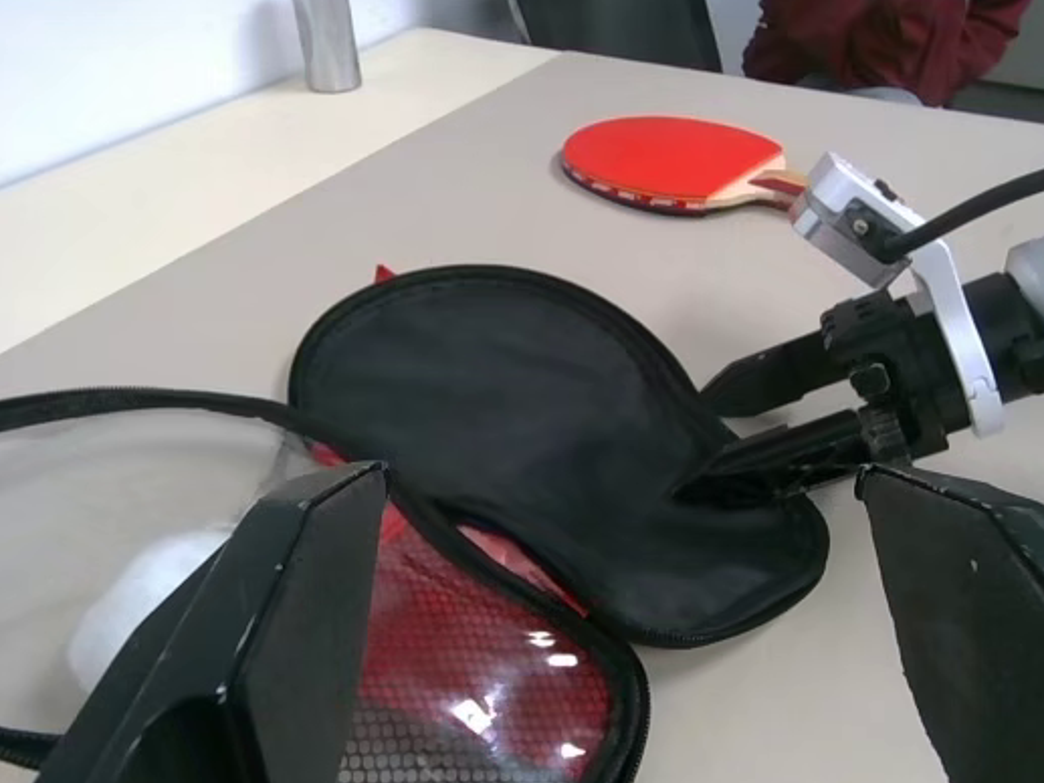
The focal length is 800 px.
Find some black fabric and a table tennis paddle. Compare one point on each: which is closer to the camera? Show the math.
Black fabric: at (524, 402), depth ≈ 39.1 cm
Table tennis paddle: at (679, 166), depth ≈ 58.6 cm
Compare the depths: 39.1 < 58.6
Answer: black fabric
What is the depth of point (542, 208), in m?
0.571
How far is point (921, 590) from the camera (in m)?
0.088
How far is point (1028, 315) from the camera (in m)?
0.276
